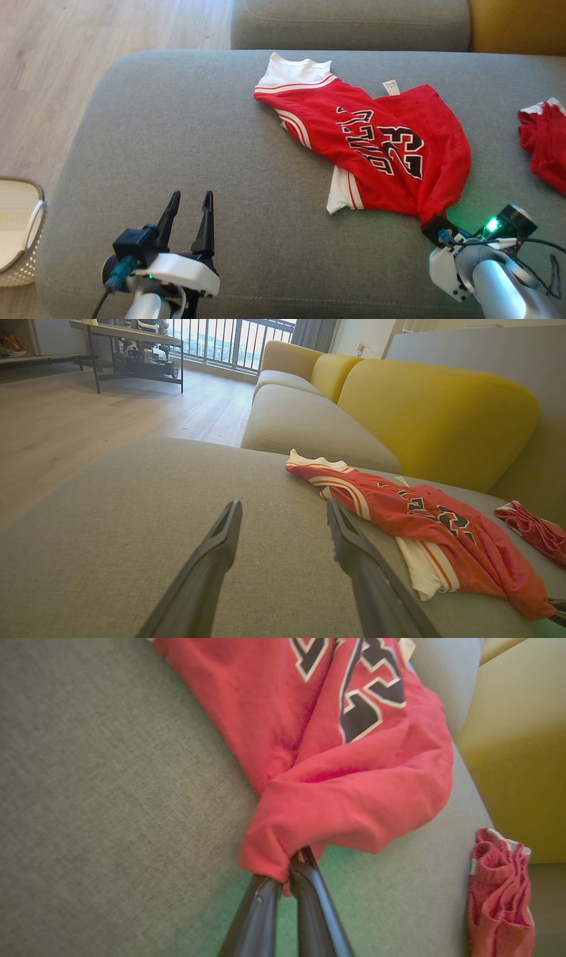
How far is pixel [204, 622] to the garment located at [424, 519]? Measure in centimeters. Digits only. -> 30.3
Determine whether pixel [508, 523] is positioned farther from the camera than the garment located at [424, 519]. Answer yes or no. -> yes
I'd like the distance from the camera to pixel [204, 622]. Measure in centimeters. Digits only. -> 6.3
